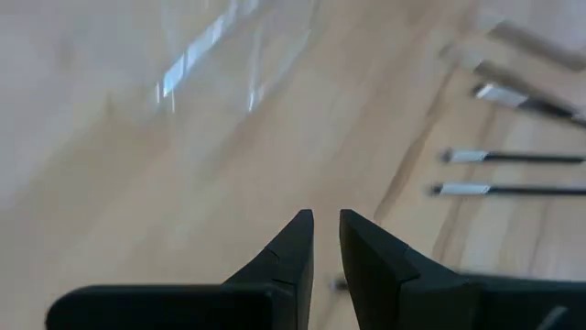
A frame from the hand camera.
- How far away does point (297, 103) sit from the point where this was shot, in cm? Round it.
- 23 centimeters
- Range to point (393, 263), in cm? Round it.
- 6 centimeters
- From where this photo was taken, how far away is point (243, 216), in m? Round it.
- 0.20 meters
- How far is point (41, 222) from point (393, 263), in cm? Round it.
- 20 centimeters
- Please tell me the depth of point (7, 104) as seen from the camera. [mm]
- 190 millimeters
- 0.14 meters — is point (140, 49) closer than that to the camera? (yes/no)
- no
